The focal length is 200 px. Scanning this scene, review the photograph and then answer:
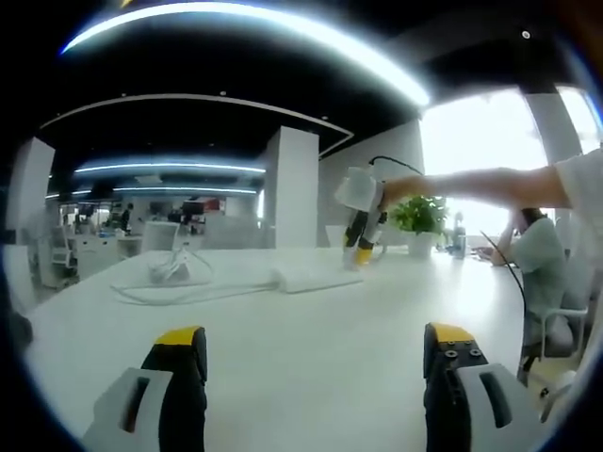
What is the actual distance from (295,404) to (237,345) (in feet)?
0.31

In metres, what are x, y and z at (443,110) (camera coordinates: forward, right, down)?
(1.695, 1.669, -1.588)

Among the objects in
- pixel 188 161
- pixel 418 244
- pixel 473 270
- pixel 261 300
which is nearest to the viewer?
pixel 261 300

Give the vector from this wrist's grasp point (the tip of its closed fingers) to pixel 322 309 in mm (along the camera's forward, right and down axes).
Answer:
(157, 21, 55)

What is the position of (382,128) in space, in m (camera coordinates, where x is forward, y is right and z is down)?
(2.608, 1.113, -1.682)

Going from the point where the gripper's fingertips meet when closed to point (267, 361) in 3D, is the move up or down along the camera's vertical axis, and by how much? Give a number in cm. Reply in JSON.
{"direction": "down", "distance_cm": 6.0}

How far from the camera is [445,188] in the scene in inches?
11.98

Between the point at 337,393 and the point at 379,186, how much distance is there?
0.33 metres

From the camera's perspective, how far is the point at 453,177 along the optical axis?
0.950 ft

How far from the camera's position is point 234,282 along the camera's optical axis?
39.5cm

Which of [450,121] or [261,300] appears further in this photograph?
[450,121]

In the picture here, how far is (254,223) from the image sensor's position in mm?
1276

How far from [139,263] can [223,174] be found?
15.289ft

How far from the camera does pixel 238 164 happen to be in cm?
436.9

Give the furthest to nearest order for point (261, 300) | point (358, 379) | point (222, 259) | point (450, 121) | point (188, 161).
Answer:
1. point (188, 161)
2. point (450, 121)
3. point (222, 259)
4. point (261, 300)
5. point (358, 379)

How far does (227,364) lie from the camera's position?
0.446ft

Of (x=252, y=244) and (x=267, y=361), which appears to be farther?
(x=252, y=244)

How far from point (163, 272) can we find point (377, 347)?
16.12 inches

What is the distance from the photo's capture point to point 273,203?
10.198 ft

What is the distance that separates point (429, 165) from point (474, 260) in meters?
1.85

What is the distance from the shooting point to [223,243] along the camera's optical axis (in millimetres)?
1202

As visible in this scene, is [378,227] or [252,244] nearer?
[378,227]

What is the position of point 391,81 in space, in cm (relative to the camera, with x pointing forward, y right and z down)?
(158.8, 91.5, -175.3)

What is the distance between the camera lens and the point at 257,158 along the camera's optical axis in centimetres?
421.4

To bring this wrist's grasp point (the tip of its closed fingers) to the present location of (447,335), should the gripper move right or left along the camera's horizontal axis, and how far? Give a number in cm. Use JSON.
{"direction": "right", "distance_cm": 7.5}

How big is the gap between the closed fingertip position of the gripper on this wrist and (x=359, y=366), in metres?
0.08

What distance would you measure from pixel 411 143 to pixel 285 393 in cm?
288.4
